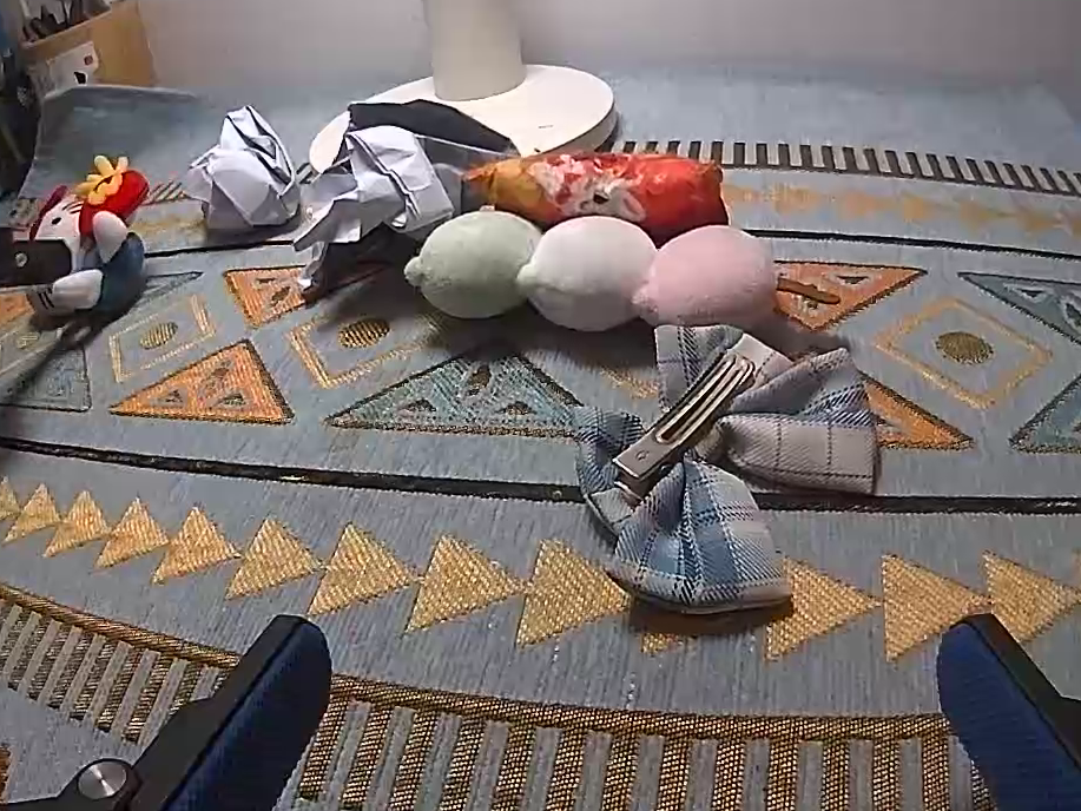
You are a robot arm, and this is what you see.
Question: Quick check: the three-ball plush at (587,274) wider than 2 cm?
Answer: yep

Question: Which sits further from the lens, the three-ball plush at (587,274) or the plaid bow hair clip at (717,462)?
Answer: the three-ball plush

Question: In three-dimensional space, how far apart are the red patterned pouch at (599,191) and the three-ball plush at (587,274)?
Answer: around 3.7 cm

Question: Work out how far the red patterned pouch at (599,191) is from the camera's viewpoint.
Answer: around 22.5 cm

